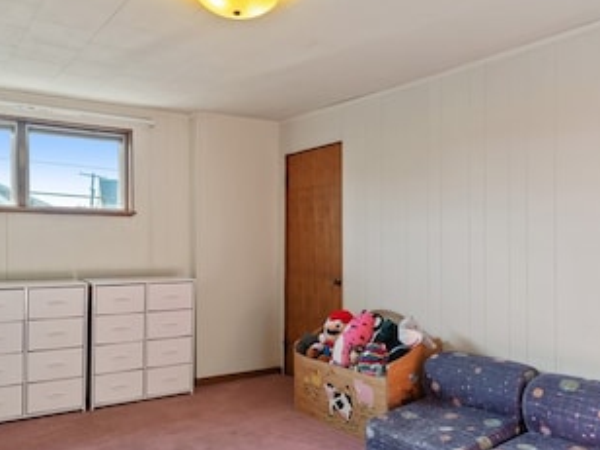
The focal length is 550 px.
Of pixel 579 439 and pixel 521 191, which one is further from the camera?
pixel 521 191

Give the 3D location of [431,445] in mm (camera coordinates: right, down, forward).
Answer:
(637, 1090, 2729)

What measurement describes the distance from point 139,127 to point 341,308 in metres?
2.27

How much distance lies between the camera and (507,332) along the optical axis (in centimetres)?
335

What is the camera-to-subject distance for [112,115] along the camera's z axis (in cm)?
436

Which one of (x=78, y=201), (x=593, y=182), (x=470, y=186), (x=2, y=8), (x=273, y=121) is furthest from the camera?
(x=273, y=121)

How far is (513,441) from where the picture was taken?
2796 mm

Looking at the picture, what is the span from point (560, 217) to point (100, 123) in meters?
3.38

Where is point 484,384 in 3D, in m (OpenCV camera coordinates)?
(1.02, 0.90, 3.15)

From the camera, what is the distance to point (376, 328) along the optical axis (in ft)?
12.5

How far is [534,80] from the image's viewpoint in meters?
3.23

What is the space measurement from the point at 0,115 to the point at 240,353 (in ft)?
9.20

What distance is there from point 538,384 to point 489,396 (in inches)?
10.8

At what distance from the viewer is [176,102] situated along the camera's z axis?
14.5ft

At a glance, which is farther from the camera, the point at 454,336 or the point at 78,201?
the point at 78,201

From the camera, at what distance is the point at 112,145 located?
179 inches

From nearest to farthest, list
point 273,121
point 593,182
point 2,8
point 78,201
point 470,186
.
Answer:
point 2,8, point 593,182, point 470,186, point 78,201, point 273,121

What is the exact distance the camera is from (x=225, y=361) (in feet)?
15.9

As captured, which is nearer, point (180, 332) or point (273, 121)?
point (180, 332)

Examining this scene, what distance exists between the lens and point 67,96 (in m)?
4.14

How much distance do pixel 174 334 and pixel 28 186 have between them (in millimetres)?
1624

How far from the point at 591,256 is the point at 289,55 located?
1997 millimetres

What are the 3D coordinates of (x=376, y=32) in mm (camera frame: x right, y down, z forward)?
(392, -1014, 2968)
